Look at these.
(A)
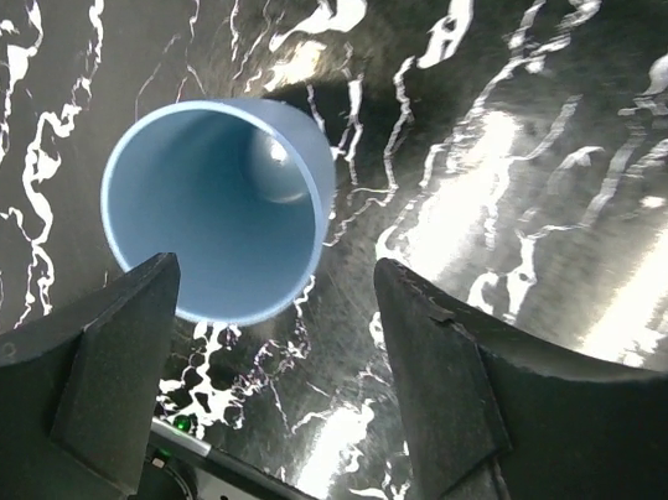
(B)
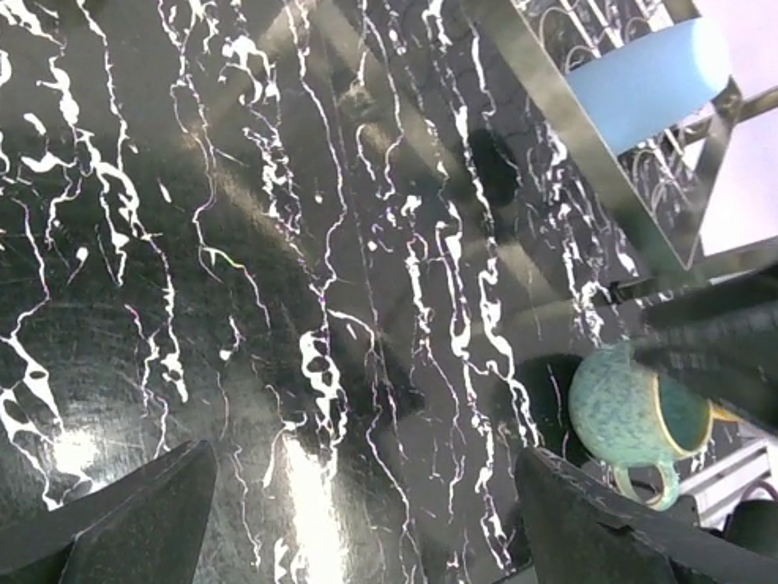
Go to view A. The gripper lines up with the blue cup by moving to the left.
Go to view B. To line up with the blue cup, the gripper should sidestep right.
